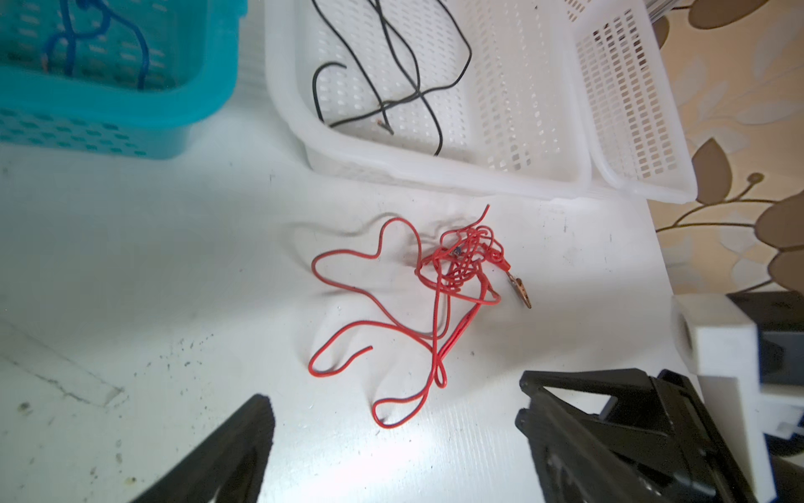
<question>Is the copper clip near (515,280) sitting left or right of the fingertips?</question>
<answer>Right.</answer>
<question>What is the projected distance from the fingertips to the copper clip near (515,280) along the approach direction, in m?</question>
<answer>0.210 m.</answer>
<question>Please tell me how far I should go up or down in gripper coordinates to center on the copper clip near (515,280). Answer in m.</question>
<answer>Down 0.083 m.</answer>
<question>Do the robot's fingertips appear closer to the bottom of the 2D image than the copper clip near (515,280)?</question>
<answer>Yes.</answer>
